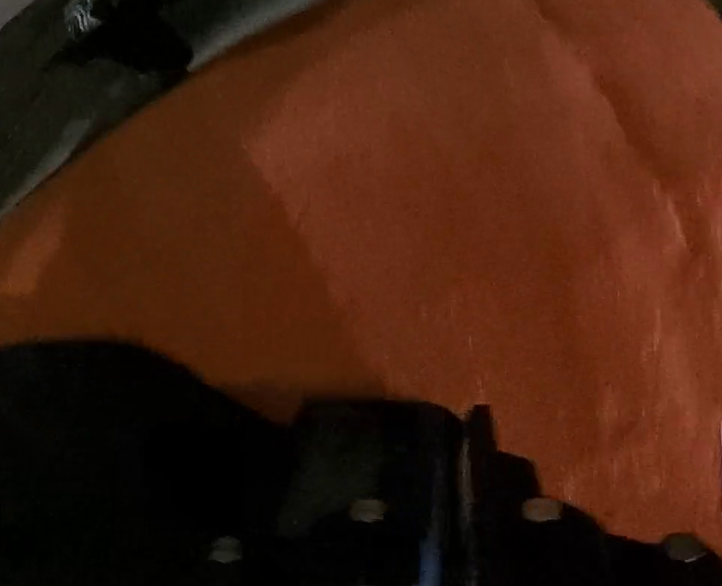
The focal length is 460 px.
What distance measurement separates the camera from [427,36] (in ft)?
0.845

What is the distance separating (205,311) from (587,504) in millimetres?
207

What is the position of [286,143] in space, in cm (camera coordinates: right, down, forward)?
(-4.6, -8.8, 26.1)

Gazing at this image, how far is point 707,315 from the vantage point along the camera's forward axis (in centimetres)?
15.8

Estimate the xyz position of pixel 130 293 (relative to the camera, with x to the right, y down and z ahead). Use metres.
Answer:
(-0.148, 0.000, 0.266)

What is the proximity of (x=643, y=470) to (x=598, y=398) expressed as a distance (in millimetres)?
37

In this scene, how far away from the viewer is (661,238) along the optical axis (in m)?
0.175

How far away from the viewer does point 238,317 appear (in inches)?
9.08

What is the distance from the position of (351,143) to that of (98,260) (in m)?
0.196

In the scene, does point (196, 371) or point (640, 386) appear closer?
point (640, 386)

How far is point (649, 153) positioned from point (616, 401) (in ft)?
0.412

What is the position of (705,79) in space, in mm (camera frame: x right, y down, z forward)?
(194, -130, 192)

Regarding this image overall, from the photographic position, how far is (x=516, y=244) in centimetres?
19.8

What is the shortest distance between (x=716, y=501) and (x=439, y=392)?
13.1cm

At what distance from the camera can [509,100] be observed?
8.79 inches

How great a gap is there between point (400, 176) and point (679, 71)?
179 millimetres

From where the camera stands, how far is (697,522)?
13.3 cm

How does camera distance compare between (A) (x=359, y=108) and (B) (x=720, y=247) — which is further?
(A) (x=359, y=108)

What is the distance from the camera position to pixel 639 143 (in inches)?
7.57

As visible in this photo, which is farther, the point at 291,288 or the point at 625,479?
the point at 291,288

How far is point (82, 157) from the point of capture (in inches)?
13.29
